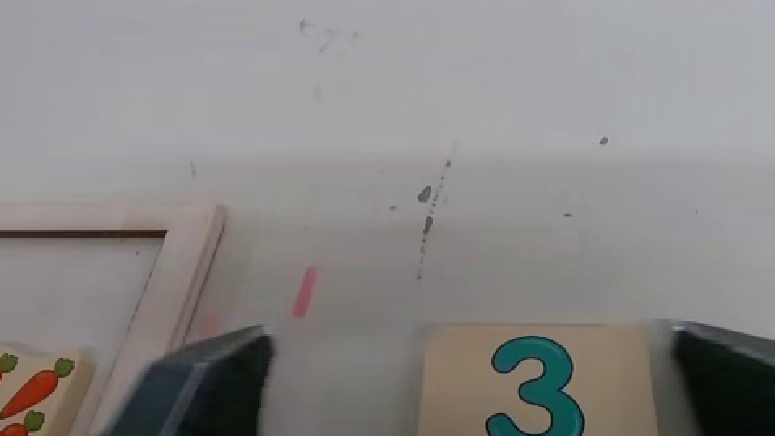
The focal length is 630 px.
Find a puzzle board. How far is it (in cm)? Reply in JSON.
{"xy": [530, 407], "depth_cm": 9.8}
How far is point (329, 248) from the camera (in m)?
0.12
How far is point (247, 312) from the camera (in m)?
0.12
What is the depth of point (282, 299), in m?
0.12
